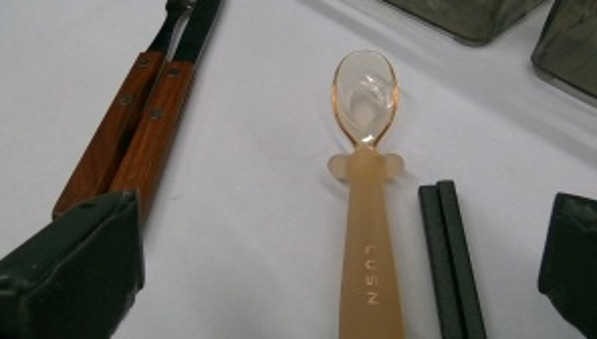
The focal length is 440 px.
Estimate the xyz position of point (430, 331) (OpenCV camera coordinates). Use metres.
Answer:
(0.039, 0.048, 0.129)

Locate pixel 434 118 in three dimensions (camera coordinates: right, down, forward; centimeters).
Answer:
(5.7, -2.1, 18.4)

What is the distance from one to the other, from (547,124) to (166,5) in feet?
0.682

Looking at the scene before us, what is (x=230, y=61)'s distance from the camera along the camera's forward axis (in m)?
0.219

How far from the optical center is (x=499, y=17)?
0.202 meters

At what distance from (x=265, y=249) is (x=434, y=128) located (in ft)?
0.281

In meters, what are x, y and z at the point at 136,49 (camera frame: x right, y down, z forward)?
(-0.087, -0.064, 0.233)

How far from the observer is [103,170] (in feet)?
0.539

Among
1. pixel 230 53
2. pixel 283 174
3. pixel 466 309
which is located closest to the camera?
pixel 466 309

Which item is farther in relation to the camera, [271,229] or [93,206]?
[271,229]

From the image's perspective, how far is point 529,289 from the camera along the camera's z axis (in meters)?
0.134

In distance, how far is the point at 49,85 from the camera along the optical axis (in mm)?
219

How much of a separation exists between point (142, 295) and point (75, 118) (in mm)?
102

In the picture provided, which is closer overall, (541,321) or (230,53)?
(541,321)

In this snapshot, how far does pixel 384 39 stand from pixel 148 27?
131mm

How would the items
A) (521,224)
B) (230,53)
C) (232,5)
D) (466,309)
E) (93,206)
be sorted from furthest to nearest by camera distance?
(232,5) > (230,53) > (521,224) > (466,309) > (93,206)

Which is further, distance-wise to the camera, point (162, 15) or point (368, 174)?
point (162, 15)

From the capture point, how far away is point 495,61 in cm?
20.3

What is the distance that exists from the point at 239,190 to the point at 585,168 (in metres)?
0.129

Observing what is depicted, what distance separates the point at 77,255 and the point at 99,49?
8.13 inches

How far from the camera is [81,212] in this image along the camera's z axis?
0.071 meters

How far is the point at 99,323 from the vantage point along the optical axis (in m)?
0.067

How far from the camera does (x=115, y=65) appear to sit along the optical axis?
0.739 ft
